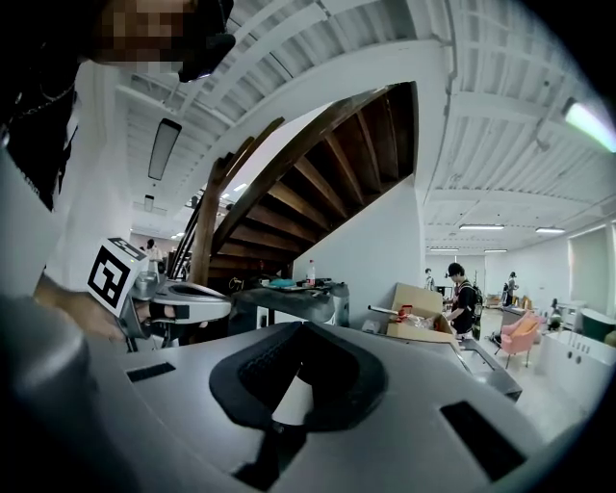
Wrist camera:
Less than 30 inches from the camera: is that where the bottle near [311, 272] is? (Y/N)
N.

Less than 80 inches from the camera: is that where the curved wooden staircase near [318, 165] is? (Y/N)
Y.

Less than 100 inches from the camera: is that where the spot at pixel [396, 202] is? (Y/N)
Y.

Less than 30 inches from the camera: is that where the spot at pixel [250, 208] is? (Y/N)
N.

Less than 20 inches from the camera: is that where the spot at pixel [271, 286] is? (Y/N)
N.

Less than 30 inches from the camera: is that where the spot at pixel [271, 146] is? (Y/N)
N.

I'd like to know how much farther the spot at pixel [192, 227] is than the spot at pixel [246, 136] from where the camera is.
About 19.2 inches.

